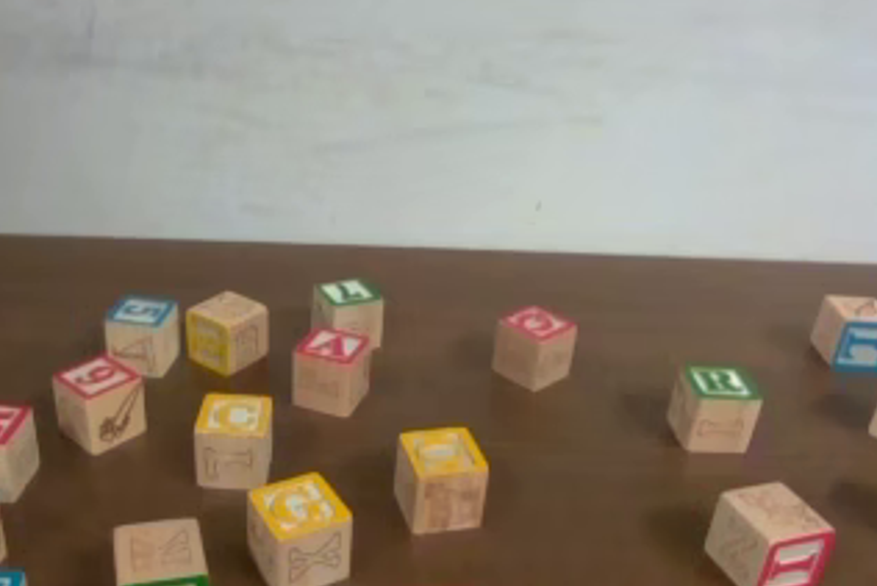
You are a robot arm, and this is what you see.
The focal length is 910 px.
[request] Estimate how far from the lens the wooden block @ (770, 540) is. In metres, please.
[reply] 0.331 metres.
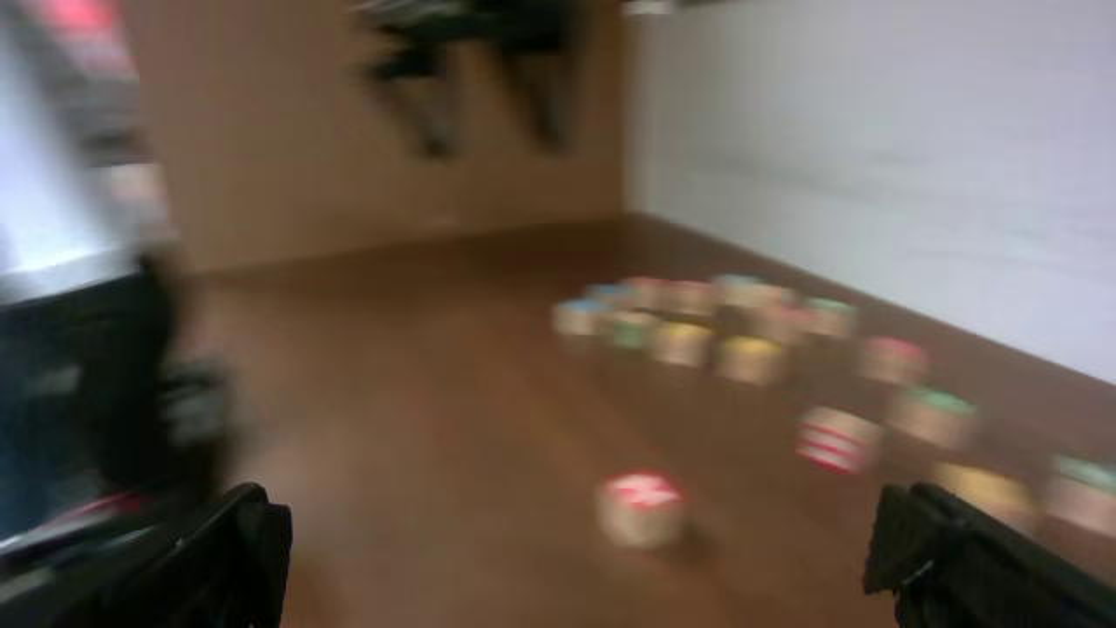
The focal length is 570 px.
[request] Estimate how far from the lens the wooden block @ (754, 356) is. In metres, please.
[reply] 0.521 metres.
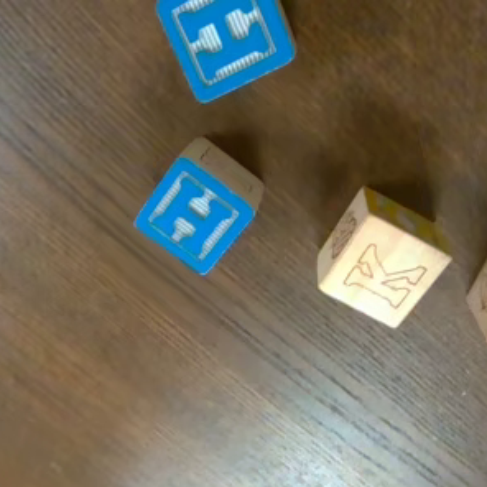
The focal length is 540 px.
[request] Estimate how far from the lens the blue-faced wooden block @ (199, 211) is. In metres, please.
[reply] 0.169 metres.
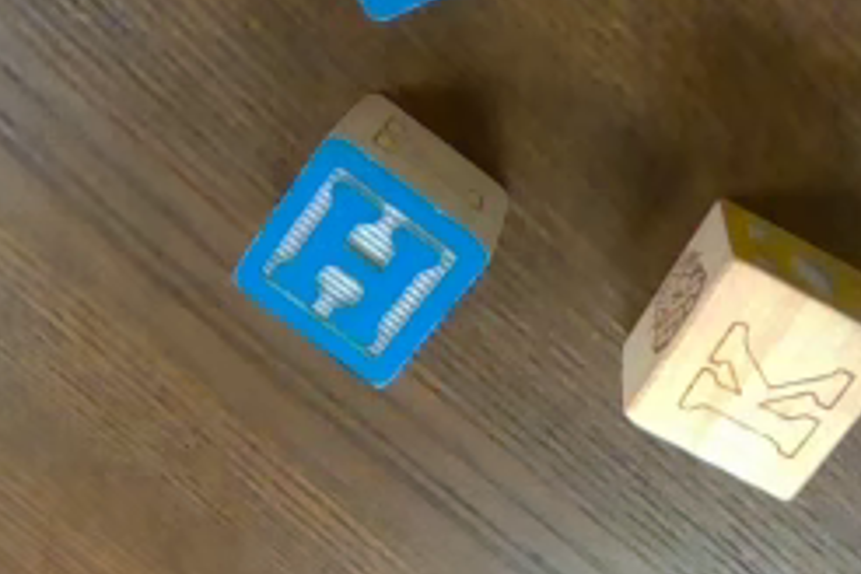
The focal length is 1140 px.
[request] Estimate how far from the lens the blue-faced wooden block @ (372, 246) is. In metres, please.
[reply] 0.168 metres.
